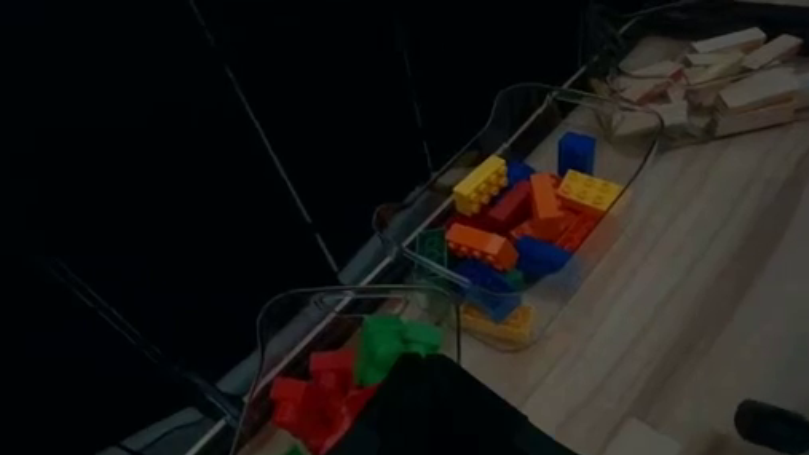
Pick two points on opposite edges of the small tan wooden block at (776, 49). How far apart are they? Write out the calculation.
Real size ≈ 7.1 cm
Edges: (742, 64), (799, 40)
Size in pixels = √((799 − 742)² + (64 − 40)²) = 62 px
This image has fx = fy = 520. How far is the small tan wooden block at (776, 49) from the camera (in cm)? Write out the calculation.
Distance = focal length × real size / size in pixels = 520 × 7.1 / 62 = 59.5 cm
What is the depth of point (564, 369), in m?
0.458
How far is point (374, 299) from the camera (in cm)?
53.1
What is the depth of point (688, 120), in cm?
57.8
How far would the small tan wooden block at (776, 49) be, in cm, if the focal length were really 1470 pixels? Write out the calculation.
Distance = focal length × real size / size in pixels = 1470 × 7.1 / 62 = 168.3 cm
